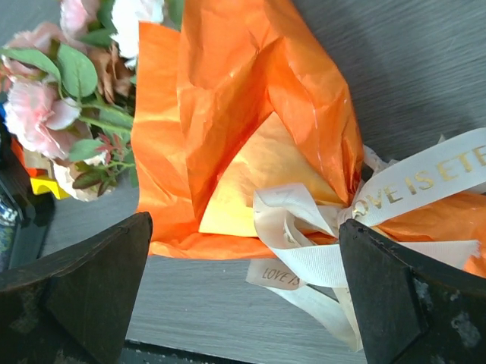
If the yellow block at (x=43, y=185) must end up exactly halfway across the photo, which way does it travel, left or right?
A) left
B) right
B) right
If the yellow block at (x=43, y=185) and the pale rose at (x=39, y=117) were towed in a line straight toward the camera, would the yellow block at (x=43, y=185) be in front?
A) yes
B) no
B) no
